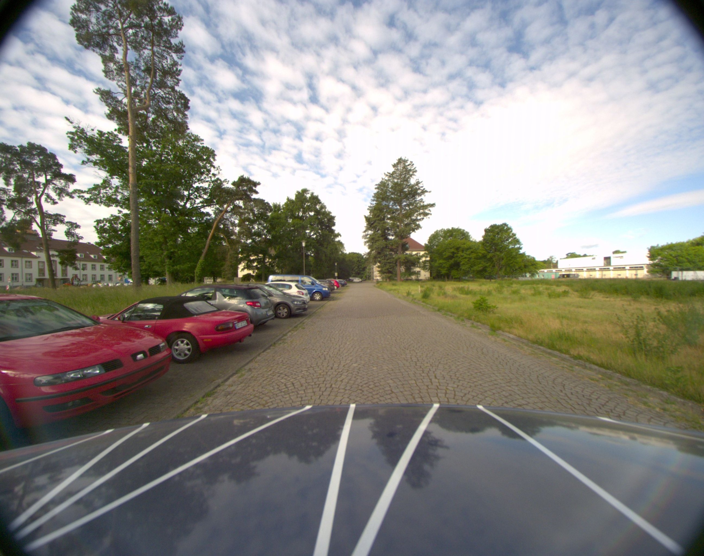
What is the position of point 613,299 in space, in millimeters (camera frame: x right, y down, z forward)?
(15624, 1130, 14858)

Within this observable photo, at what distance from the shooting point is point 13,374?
2439 millimetres

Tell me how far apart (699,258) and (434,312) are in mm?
127583

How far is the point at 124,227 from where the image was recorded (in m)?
55.3

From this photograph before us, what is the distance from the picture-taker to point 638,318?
899cm

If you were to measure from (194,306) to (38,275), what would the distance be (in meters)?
114

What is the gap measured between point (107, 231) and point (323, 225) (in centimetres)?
4932

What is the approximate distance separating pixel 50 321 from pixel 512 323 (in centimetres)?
1029

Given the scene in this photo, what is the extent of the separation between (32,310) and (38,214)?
180ft

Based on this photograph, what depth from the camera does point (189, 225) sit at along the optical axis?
141 feet

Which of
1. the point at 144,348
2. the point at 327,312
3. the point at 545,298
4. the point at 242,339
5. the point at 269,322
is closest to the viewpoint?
the point at 144,348

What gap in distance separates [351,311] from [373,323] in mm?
3531

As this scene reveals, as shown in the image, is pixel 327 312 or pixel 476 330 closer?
pixel 476 330

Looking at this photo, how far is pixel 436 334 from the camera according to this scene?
7.42 m

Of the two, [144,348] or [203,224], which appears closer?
[144,348]

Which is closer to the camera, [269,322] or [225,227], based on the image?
[269,322]

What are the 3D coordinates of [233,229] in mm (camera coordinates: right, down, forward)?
(-21232, -9142, 43836)

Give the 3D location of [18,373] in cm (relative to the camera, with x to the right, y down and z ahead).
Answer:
(-333, 93, 246)

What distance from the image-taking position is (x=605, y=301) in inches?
546

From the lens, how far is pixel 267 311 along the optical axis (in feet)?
26.1

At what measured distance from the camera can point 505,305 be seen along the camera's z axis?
45.4 ft

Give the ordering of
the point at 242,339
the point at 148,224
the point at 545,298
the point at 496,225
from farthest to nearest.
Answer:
the point at 496,225
the point at 148,224
the point at 545,298
the point at 242,339

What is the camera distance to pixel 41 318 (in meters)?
3.65
